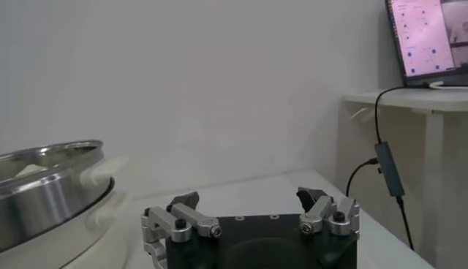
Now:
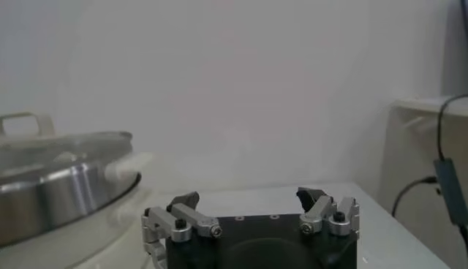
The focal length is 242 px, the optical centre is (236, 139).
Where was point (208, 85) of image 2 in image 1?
[172, 88]
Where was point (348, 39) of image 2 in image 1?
[298, 41]
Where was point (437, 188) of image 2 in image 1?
[378, 168]
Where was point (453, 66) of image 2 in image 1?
[385, 64]
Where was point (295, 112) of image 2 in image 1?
[256, 110]
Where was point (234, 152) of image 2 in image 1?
[202, 151]
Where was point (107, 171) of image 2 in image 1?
[81, 178]
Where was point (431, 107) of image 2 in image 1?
[370, 100]
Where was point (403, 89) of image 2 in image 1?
[347, 84]
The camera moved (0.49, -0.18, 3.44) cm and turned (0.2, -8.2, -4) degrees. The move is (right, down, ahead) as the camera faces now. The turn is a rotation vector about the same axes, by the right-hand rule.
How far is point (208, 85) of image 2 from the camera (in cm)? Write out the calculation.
In image 1: (172, 88)
Lens distortion: small
With the camera's turn undone = (172, 88) rotated by (-0.2, 8.2, 4) degrees = (211, 87)
Disparity in x = 211 - 208 = 3 px, too small to triangulate
Depth ≈ 64.1 cm
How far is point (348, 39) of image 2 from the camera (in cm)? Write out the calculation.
In image 1: (298, 41)
Lens distortion: small
With the camera's turn undone = (298, 41) rotated by (-0.2, 8.2, 4) degrees = (344, 43)
Disparity in x = 344 - 348 = -4 px, too small to triangulate
Depth ≈ 59.9 cm
